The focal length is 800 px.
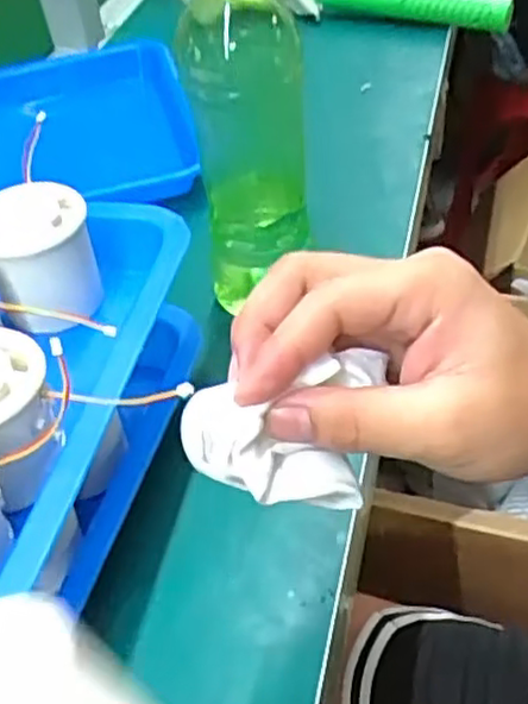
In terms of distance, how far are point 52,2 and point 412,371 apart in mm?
693

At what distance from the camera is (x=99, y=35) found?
817mm

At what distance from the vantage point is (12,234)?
15.15 inches

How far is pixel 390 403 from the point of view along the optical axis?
25.5 cm

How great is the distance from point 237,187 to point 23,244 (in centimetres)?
14.8

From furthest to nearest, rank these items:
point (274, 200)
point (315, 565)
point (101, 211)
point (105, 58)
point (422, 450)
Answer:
point (105, 58), point (274, 200), point (101, 211), point (315, 565), point (422, 450)

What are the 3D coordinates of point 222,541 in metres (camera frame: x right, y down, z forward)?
(-0.020, 0.091, 0.377)

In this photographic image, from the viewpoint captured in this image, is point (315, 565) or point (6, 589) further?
point (315, 565)

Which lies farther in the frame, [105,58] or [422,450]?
[105,58]

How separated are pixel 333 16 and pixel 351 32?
1.38 inches

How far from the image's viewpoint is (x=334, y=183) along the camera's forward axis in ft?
2.29

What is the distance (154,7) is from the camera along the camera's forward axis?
81.2 cm

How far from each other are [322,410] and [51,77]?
59.3 centimetres

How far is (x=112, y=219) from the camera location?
1.407 ft

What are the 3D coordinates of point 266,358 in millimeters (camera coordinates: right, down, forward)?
(1, 2, 253)

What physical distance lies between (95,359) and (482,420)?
0.729 ft

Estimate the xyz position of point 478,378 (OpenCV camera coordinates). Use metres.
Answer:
(0.069, 0.009, 0.254)

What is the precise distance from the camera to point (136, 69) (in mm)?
723

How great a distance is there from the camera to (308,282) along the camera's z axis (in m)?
0.28

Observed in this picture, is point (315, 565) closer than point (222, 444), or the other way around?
point (222, 444)

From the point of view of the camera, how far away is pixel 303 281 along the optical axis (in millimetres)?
274

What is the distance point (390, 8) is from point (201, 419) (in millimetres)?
688

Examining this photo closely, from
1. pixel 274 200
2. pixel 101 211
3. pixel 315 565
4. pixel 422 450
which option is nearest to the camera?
pixel 422 450
